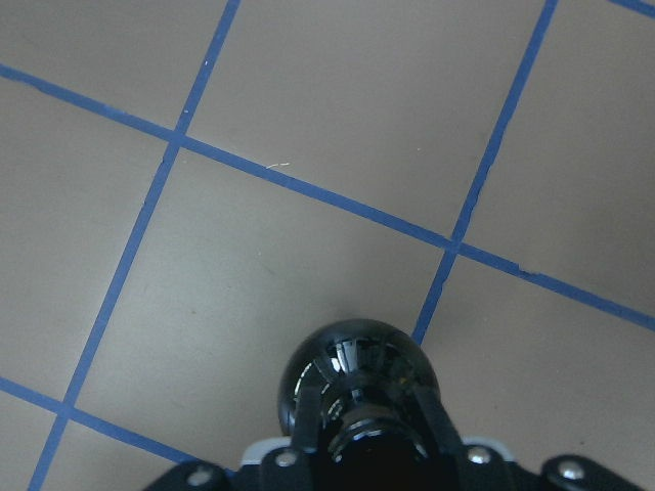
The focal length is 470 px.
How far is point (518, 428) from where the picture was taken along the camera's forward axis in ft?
1.238

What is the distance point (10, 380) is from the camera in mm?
386

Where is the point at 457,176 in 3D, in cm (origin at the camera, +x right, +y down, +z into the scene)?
(10.2, -5.5, 38.3)

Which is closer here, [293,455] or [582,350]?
[293,455]

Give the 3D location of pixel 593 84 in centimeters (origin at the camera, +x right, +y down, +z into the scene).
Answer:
(21.2, -13.0, 38.3)

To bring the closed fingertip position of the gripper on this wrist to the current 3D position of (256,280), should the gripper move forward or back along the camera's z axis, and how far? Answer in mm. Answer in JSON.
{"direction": "forward", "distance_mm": 224}

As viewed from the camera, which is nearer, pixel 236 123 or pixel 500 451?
pixel 500 451

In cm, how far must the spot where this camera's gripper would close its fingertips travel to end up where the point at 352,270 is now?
22.6

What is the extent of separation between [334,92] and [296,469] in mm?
329

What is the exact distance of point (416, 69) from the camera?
1.266 ft

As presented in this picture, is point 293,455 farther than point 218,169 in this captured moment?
No

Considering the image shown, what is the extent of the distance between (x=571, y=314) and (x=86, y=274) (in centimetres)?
39.4

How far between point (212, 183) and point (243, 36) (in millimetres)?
124

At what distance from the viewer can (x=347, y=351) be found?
0.649 feet

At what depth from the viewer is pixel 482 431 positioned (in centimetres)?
37.8

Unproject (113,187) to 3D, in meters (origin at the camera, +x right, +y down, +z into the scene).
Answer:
(-0.180, -0.047, 0.388)

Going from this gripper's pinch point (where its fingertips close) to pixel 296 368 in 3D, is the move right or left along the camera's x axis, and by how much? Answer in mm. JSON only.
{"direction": "left", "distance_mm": 27}

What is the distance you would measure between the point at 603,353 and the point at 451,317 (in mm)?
124

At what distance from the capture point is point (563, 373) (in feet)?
1.239

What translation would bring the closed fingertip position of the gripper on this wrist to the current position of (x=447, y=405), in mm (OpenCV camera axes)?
(81, 70, 218)

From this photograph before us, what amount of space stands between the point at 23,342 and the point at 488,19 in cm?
46.3

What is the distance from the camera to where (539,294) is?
0.380 m

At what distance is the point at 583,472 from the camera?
103mm

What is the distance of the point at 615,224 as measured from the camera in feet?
1.246

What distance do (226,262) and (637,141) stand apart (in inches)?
13.64
